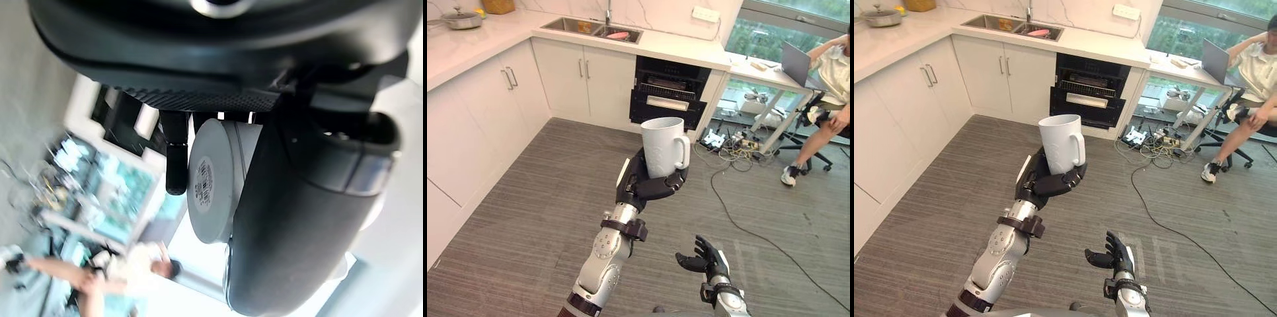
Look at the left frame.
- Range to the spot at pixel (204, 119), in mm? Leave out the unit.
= 133
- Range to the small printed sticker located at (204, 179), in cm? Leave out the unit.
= 11.0
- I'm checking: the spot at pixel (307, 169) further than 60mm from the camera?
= no
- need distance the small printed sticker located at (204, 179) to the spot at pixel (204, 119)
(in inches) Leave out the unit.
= 1.8
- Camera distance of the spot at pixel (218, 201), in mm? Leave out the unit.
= 93
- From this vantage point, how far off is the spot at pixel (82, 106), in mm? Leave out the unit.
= 1274
